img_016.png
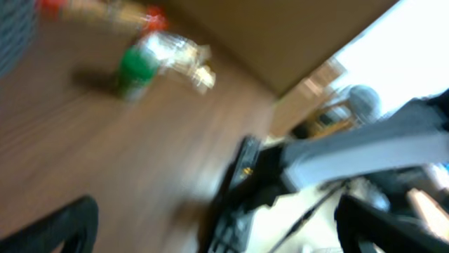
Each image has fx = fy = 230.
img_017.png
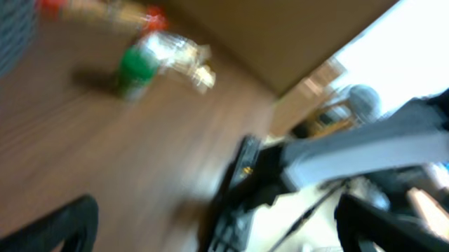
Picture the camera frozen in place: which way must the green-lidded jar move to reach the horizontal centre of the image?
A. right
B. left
A
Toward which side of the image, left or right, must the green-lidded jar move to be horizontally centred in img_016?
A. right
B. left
A
